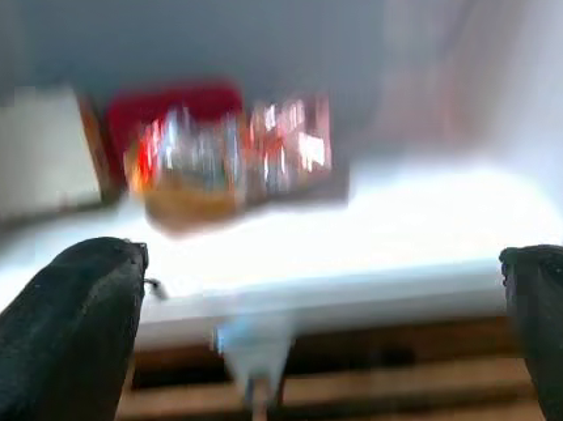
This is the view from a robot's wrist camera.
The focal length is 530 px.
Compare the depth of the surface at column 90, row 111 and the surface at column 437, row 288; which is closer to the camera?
the surface at column 437, row 288
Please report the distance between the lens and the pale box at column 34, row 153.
around 0.321 m
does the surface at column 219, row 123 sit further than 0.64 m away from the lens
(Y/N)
N
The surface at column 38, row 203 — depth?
around 0.328 m
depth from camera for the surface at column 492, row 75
around 0.345 m
